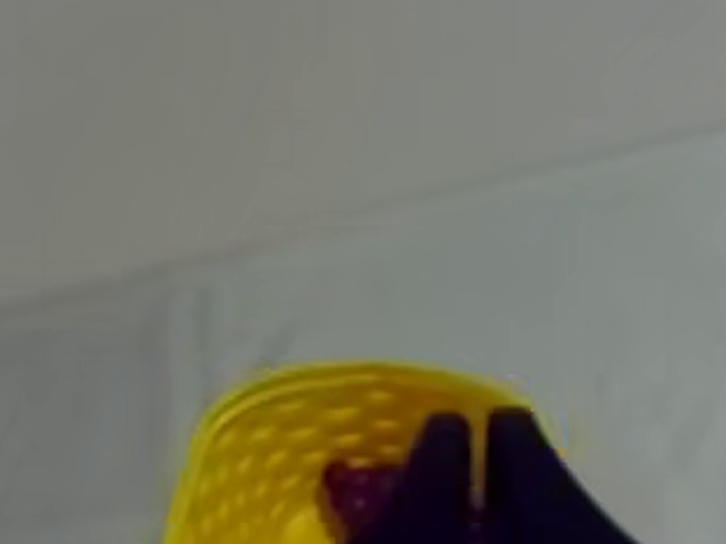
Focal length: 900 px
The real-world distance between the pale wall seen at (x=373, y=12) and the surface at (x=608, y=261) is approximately 24 cm.
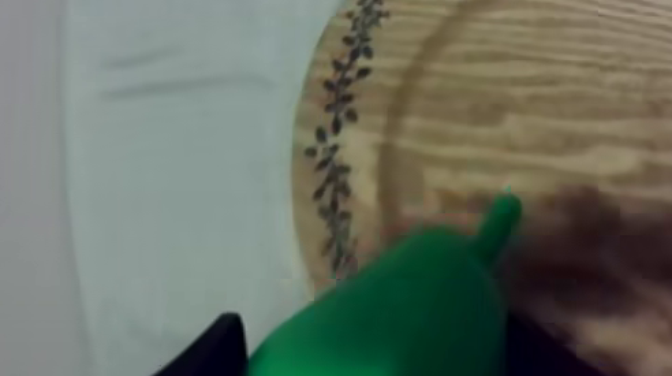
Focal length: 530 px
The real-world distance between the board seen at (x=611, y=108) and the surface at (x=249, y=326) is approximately 25 cm.
